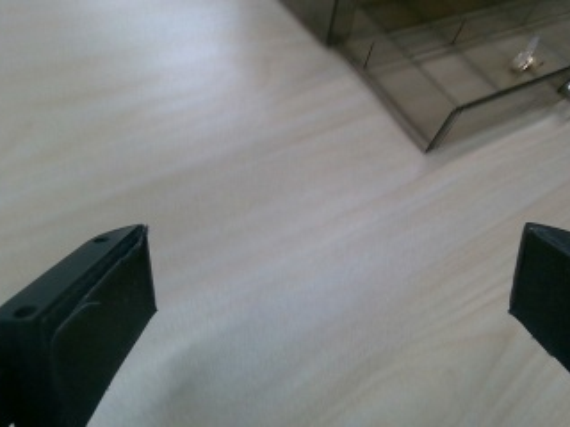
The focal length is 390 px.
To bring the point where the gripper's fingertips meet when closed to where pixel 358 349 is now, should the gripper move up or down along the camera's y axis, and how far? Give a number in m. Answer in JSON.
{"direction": "down", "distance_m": 0.041}

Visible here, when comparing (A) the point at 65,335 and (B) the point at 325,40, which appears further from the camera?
(B) the point at 325,40

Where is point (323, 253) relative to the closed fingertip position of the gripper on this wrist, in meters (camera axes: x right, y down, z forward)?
(0.003, 0.009, 0.044)

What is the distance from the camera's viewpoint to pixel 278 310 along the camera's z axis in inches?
5.62

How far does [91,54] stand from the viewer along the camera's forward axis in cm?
20.6

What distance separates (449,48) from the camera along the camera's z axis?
0.25 meters

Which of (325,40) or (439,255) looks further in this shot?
(325,40)

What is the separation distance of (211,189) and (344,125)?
0.08 m

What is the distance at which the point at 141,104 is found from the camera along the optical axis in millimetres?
192

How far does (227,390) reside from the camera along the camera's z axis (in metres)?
0.13

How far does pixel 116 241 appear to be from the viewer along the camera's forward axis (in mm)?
82

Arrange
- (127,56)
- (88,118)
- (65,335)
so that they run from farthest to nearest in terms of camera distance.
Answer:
(127,56), (88,118), (65,335)

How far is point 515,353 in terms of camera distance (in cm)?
14.2

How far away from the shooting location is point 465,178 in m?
0.19

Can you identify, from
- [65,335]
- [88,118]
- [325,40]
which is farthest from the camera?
[325,40]

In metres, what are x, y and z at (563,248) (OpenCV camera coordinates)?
(0.056, 0.007, 0.075)

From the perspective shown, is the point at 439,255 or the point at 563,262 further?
the point at 439,255

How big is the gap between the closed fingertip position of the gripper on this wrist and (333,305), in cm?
4.3

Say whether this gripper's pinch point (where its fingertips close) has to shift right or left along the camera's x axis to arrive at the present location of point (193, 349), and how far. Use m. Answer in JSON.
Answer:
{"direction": "left", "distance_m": 0.044}

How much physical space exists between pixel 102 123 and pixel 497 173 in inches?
7.68

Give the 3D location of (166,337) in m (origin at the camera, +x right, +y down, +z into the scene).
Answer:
(-0.041, 0.043, 0.134)

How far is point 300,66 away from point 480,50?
0.13 metres

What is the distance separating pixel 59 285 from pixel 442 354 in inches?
5.01

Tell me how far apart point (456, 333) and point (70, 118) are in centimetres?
19.2

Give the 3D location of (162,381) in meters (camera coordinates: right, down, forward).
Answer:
(-0.040, 0.055, 0.126)

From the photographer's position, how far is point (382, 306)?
0.484 feet

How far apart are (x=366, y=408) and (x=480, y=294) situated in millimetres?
67
